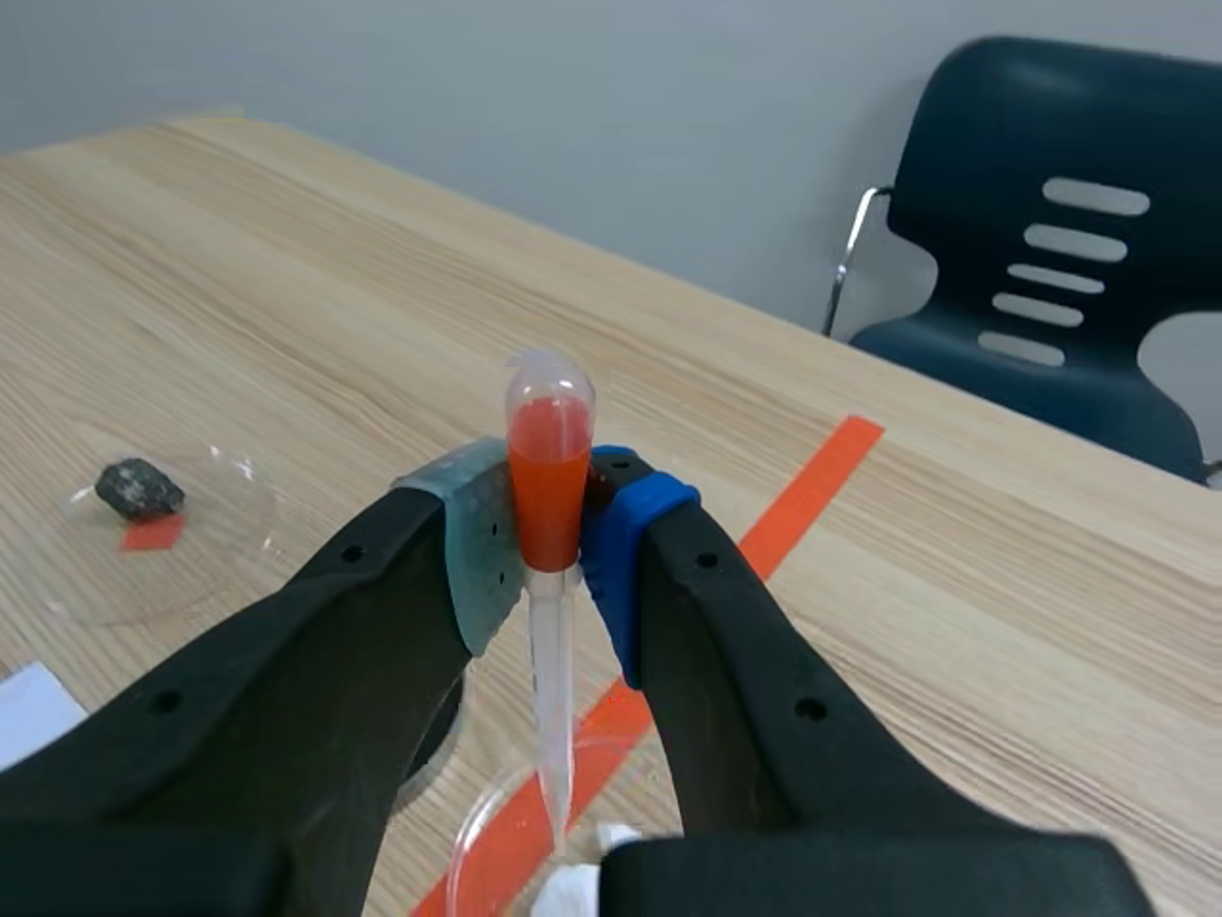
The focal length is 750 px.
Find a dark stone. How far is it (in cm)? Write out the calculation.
Pixel: (134, 488)
Edges: (107, 466), (165, 512)
Size in the image = √((165 − 107)² + (512 − 466)²) = 74 px
True size ≈ 2.8 cm
Depth = focal length × true size ÷ size in the image = 750 × 2.8 ÷ 74 = 28.4 cm
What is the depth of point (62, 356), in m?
0.392
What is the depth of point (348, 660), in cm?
7.7
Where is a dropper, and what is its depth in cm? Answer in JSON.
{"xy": [548, 400], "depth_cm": 10.2}
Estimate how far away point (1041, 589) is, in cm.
31.5
